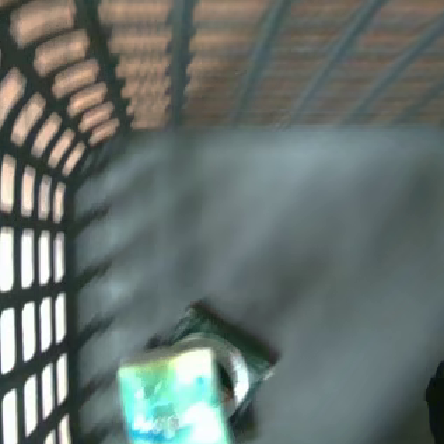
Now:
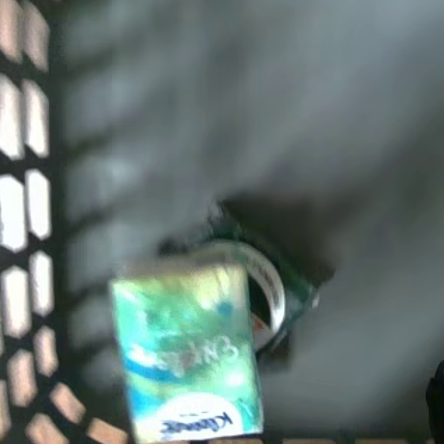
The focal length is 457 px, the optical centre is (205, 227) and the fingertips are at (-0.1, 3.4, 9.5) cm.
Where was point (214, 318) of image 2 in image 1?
[193, 389]
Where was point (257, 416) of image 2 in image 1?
out of view
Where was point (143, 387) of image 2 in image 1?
out of view
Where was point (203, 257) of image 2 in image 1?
[181, 345]
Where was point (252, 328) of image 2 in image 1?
[223, 398]
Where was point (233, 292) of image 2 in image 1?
[205, 368]
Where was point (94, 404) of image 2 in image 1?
out of view
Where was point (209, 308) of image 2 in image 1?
[189, 381]
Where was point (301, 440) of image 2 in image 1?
out of view
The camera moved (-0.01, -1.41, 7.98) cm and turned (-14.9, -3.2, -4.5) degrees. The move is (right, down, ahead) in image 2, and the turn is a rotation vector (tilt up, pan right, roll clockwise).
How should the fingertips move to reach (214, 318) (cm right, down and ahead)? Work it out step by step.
Same point in image 1: (193, 389)
Lens distortion: small
With the camera's turn undone = (193, 389) rotated by (14.9, 3.2, 4.5) degrees = (211, 264)
Parallax in y = 264 - 318 = -54 px
Pixels from centre = 264 - 227 = 37 px
Depth = (focal length * move down - pixels from centre * move ahead) / parallax = (457 * (-1.41) - 37 * 7.98) / (-54) = (-644.37 - 295.26) / (-54) = -939.63 / (-54) = 17.4 cm
Right of the camera = (x - centre x) * depth / focal length = (214 - 205) * 17.4 / 457 = 0.3 cm
Down from the camera = (y - centre y) * depth / focal length = (318 - 227) * 17.4 / 457 = 3.5 cm
From the fingertips = (right, down, depth) - fingertips = (0.3, 3.5, 17.4) - (-0.1, 3.4, 9.5) = (0.4, 0.1, 7.9) cm
Would closing now pinch that exact spot? no
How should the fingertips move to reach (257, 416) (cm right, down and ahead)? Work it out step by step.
Same point in image 1: out of view, so can't triangulate
Depth ≈ 18.4 cm
Right of the camera = (x - centre x) * depth / focal length = (257 - 205) * 18.4 / 457 = 2.1 cm
Down from the camera = (y - centre y) * depth / focal length = (416 - 227) * 18.4 / 457 = 7.6 cm
From the fingertips = (right, down, depth) - fingertips = (2.1, 7.6, 18.4) - (-0.1, 3.4, 9.5) = (2.2, 4.2, 8.9) cm
Would closing now pinch that exact spot? no
